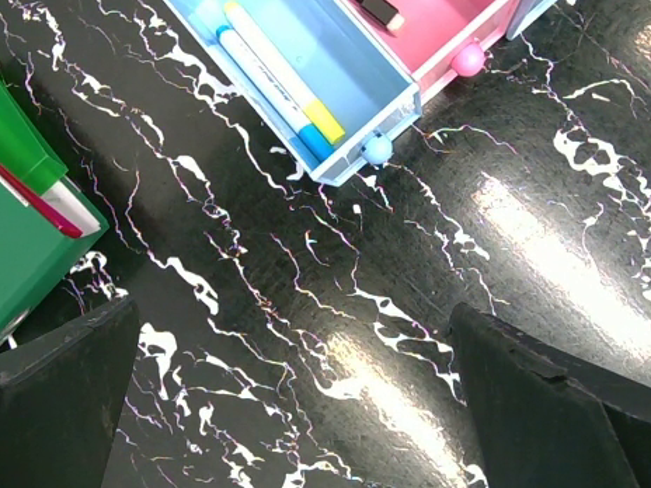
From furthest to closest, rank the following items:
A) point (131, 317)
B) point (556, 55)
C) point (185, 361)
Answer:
point (185, 361) > point (556, 55) > point (131, 317)

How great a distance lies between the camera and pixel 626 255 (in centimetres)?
34.9

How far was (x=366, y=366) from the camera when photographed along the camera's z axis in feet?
1.222

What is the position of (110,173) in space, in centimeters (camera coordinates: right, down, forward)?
(-16.0, -5.3, 39.8)

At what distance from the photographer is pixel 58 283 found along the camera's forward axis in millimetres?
405

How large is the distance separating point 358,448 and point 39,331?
0.833ft

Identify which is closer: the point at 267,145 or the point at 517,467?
the point at 517,467

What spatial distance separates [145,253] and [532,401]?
339 mm

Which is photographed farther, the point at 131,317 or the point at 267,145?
the point at 267,145

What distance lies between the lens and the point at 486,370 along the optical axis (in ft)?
0.415

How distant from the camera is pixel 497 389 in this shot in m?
0.119

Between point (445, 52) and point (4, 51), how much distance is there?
33.9 centimetres

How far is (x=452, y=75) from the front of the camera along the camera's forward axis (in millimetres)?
358

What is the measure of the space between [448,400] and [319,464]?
100 millimetres

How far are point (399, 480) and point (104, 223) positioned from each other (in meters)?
0.275

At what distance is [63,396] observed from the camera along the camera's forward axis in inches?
4.00

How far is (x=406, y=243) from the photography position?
36.8cm

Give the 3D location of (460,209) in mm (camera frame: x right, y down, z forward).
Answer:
(88, -23, 363)

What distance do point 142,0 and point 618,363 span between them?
41.0 centimetres

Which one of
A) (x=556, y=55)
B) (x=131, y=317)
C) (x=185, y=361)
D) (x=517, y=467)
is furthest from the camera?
(x=185, y=361)

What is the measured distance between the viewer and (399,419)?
37.0cm

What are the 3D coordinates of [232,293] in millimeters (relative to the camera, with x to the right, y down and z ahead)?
(-66, 35, 386)

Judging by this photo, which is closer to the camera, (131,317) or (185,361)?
(131,317)
